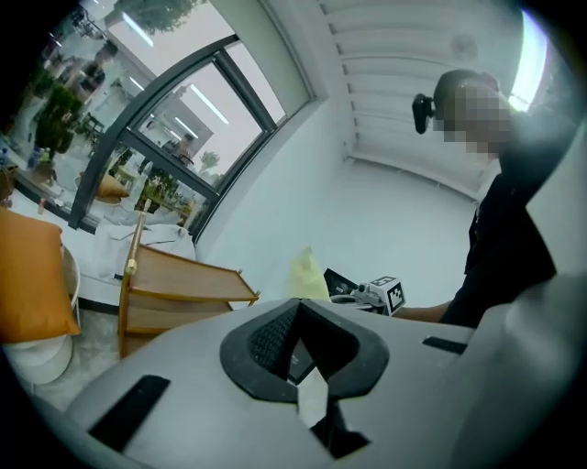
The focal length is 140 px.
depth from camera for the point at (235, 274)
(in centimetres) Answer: 89.1
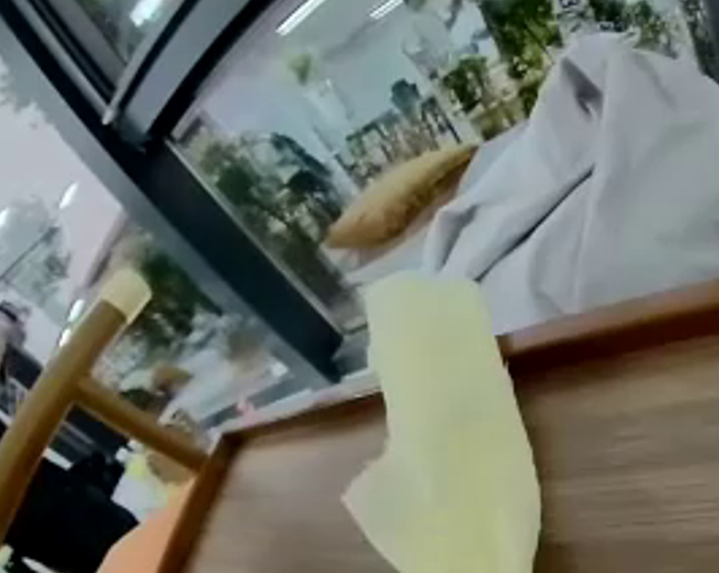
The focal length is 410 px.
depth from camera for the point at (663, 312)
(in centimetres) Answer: 10.4
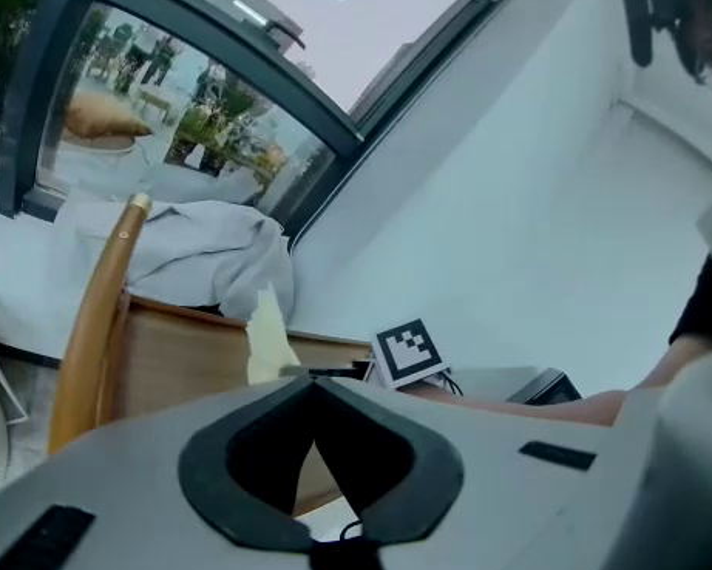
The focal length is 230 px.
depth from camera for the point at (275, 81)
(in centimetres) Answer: 43.0
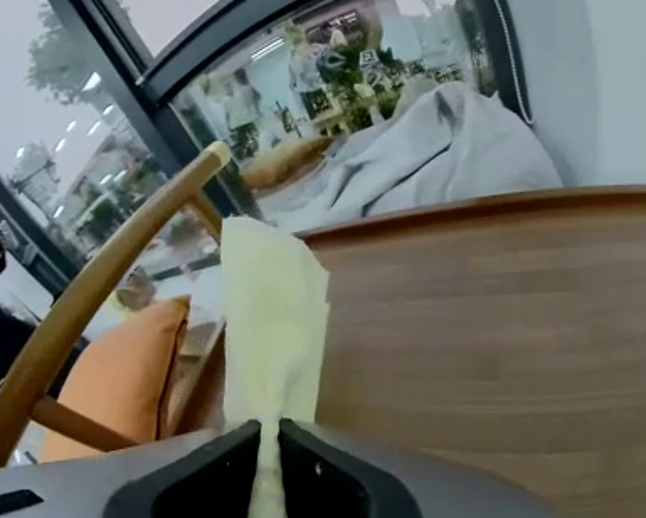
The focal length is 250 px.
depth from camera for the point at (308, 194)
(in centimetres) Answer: 82.7
